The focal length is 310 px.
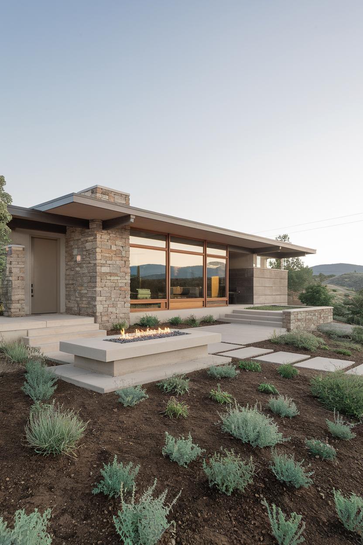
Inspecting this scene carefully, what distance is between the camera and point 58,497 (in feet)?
6.42

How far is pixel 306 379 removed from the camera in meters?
4.86

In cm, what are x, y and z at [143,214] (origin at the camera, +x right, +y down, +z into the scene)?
(-106, -160, 855)

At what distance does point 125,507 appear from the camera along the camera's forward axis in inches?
72.0

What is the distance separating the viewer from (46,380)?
12.7 feet

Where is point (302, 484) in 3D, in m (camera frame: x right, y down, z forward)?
(0.87, 1.52, 2.22)

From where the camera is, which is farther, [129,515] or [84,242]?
[84,242]

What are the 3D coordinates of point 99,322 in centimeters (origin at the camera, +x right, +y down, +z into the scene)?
(-223, 136, 841)

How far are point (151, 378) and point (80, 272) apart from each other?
546 cm

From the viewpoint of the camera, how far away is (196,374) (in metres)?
4.76

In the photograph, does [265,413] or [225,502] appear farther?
[265,413]

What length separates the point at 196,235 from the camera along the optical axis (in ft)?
39.4

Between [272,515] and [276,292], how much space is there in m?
15.0

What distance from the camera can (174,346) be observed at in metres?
4.98

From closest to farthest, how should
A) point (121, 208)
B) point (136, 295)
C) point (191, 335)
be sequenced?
point (191, 335)
point (121, 208)
point (136, 295)

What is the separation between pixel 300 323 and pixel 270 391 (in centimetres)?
716

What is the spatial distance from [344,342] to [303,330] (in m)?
1.14

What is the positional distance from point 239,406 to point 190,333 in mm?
2443

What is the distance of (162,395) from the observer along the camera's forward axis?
3781mm

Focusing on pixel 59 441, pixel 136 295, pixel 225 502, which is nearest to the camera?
pixel 225 502

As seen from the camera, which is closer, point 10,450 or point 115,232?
point 10,450

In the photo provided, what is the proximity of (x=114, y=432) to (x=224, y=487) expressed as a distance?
3.77 feet

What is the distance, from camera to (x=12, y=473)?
7.07 ft
